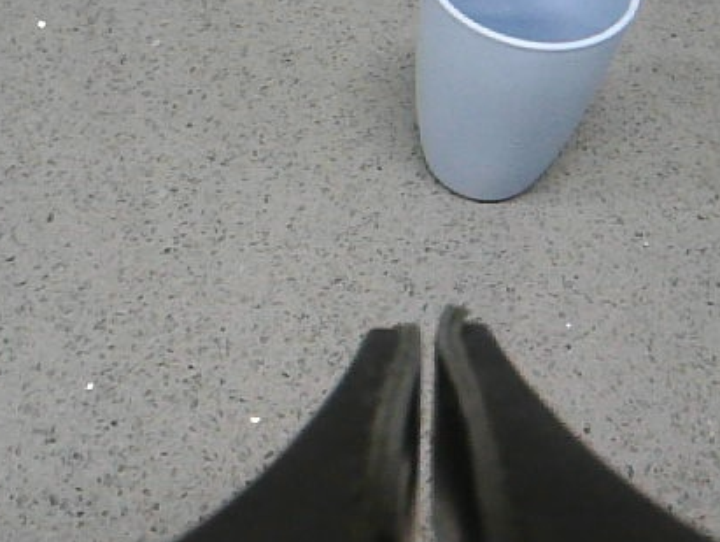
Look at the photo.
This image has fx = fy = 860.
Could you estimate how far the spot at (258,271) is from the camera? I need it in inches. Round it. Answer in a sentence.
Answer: The camera is separated from the spot at (258,271) by 14 in.
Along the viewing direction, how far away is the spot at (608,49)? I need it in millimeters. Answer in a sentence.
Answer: Seen from the camera, the spot at (608,49) lies at a depth of 282 mm.
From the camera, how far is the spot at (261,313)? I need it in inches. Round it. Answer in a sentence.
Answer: Measured from the camera, the spot at (261,313) is 13 in away.
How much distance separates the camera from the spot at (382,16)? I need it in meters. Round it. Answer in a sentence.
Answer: The z-distance from the camera to the spot at (382,16) is 0.42 m.
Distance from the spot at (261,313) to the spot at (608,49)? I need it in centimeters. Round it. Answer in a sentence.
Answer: Taking depth into account, the spot at (608,49) and the spot at (261,313) are 16 cm apart.
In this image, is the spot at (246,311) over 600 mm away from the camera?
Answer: No
